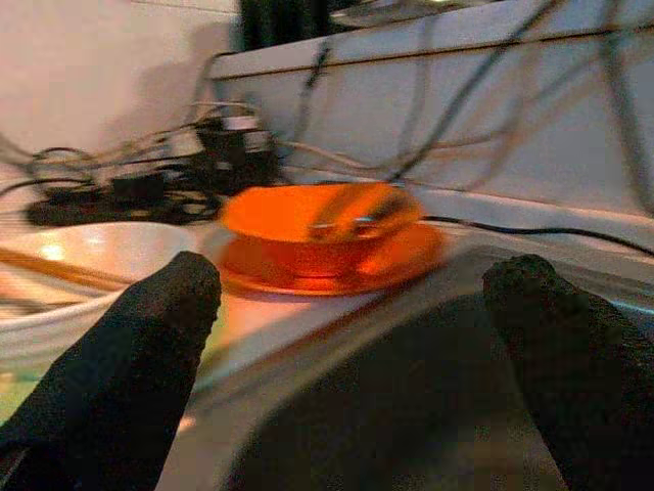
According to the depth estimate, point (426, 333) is 13.0 inches from the camera.
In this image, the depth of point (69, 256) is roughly 12.4 inches.
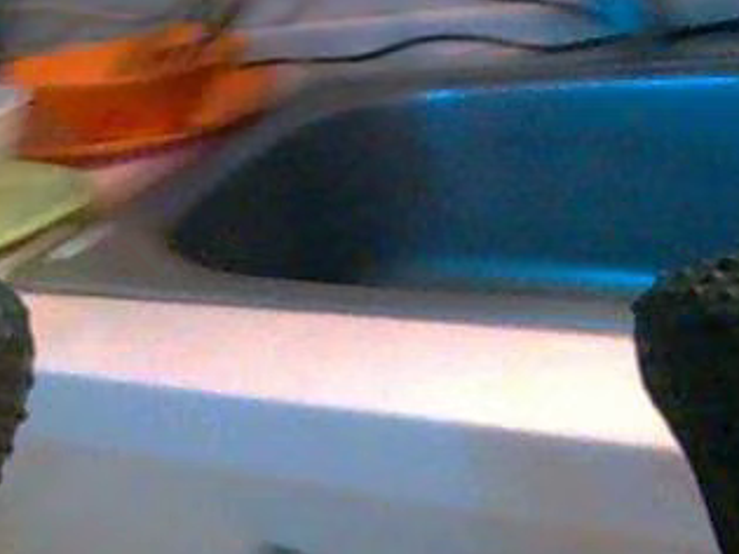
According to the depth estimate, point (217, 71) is 26.6 inches from the camera.
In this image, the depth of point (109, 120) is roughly 25.5 inches.
